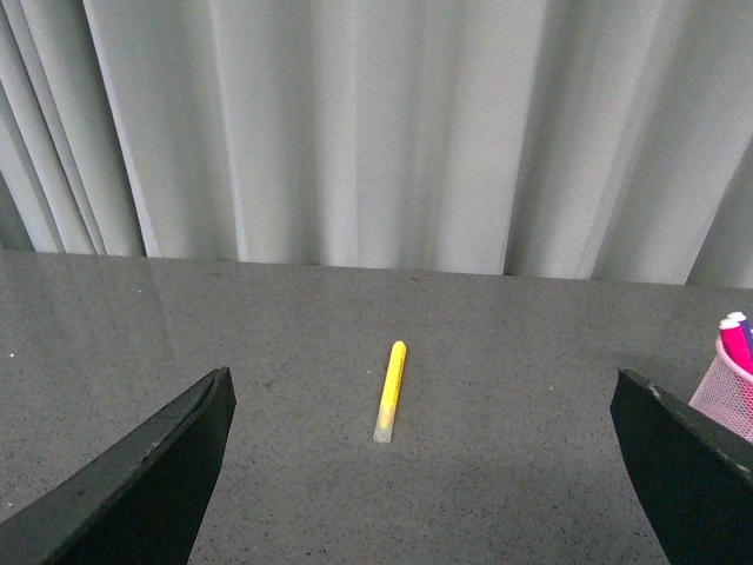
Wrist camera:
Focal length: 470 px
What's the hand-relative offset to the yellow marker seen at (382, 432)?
Left 0.2 centimetres, down 25.5 centimetres, forward 22.5 centimetres.
